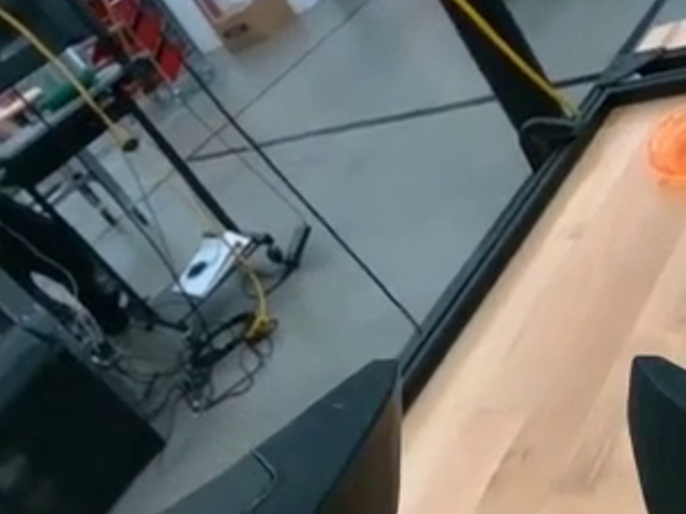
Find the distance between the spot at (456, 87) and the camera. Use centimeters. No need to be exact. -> About 369 centimeters
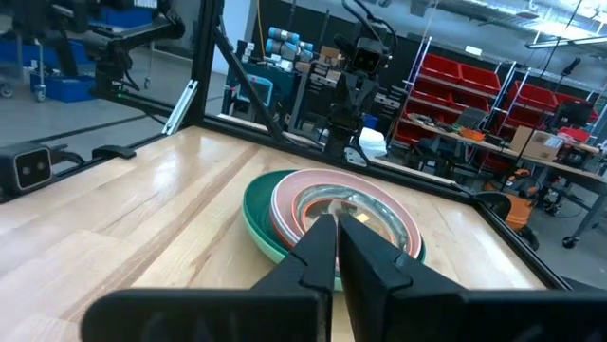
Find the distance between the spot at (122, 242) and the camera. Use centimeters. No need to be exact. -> About 32 centimeters
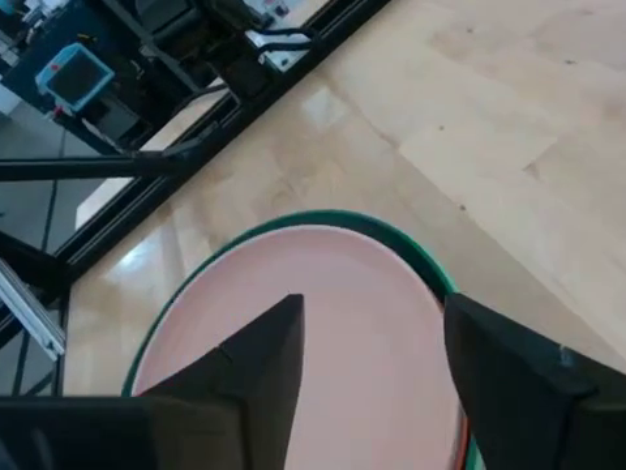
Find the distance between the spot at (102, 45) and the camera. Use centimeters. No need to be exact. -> About 226 centimeters
